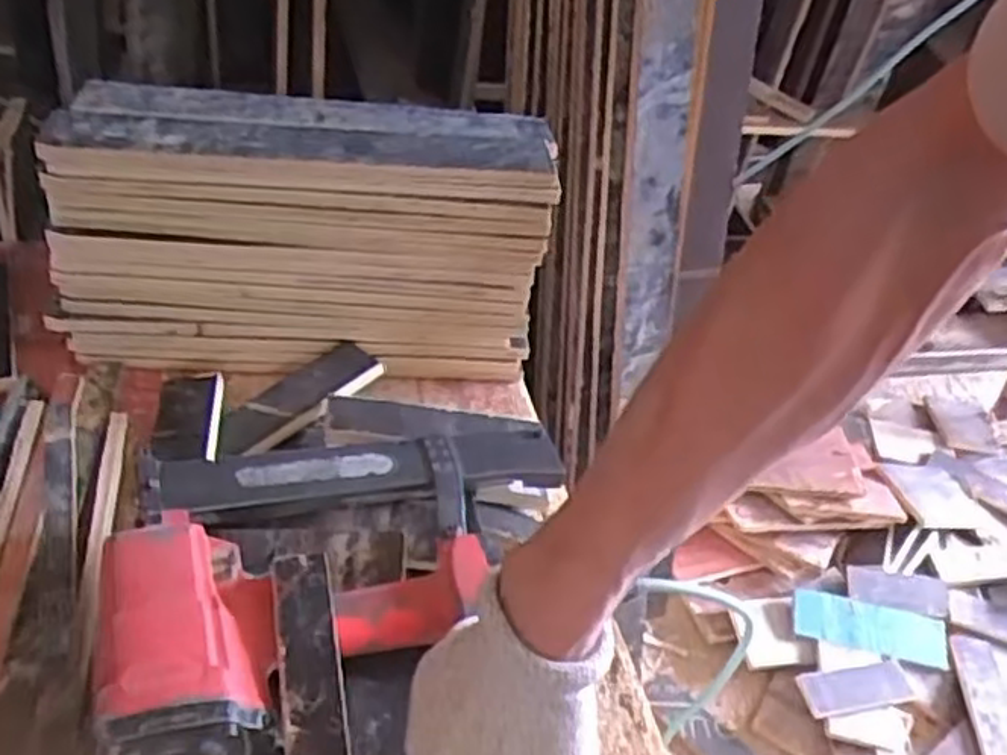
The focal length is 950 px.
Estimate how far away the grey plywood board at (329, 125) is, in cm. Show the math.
Endpoints: (55, 112), (554, 141)
Physical size ≈ 40.7 cm
Size in the image = √((554 − 55)² + (141 − 112)²) = 500 px
Distance from the camera = focal length × physical size / size in the image = 950 × 40.7 / 500 = 77.3 cm
